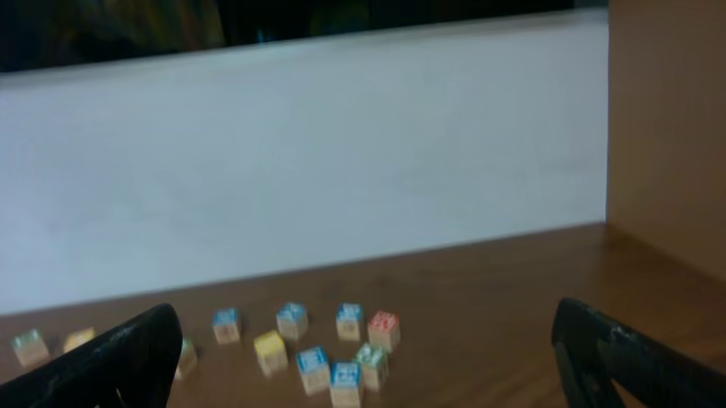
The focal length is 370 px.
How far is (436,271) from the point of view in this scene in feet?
1.994

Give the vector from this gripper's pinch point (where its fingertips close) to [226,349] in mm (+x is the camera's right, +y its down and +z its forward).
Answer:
(-175, 159, 387)

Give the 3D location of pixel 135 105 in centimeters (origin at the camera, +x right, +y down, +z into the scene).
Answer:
(-33.7, -14.5, 54.9)

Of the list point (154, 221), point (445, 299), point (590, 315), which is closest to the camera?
point (590, 315)

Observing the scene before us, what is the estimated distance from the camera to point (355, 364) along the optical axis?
0.389 m

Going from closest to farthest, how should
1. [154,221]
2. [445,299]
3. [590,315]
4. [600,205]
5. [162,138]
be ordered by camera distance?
[590,315]
[445,299]
[162,138]
[154,221]
[600,205]

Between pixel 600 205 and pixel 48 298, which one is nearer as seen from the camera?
pixel 48 298

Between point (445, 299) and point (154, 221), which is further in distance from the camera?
point (154, 221)

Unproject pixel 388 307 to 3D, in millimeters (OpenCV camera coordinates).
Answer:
(42, 151, 528)

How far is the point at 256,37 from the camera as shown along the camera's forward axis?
0.580 m

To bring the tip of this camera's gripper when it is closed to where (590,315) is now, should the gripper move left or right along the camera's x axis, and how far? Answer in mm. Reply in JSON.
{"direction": "right", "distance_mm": 52}

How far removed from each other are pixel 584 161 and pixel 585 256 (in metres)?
0.184

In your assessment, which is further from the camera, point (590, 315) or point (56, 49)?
point (56, 49)

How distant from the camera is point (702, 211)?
52.0 cm

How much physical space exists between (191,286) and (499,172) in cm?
58.3

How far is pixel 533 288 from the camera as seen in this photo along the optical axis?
21.10 inches

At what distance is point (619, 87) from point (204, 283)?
2.605 ft

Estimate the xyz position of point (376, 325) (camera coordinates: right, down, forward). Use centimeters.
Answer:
(2.0, 15.1, 44.9)

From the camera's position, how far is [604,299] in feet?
1.622

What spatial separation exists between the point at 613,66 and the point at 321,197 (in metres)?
0.548

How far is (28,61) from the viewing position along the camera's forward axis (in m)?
0.549

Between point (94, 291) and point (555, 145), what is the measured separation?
0.846 metres

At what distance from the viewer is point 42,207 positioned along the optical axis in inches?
22.68

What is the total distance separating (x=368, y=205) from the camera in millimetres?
643

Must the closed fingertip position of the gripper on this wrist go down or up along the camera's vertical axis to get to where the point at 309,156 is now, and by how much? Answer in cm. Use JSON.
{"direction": "up", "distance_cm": 10.9}

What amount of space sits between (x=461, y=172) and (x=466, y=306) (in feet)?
0.789

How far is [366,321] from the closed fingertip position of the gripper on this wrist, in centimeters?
43.1
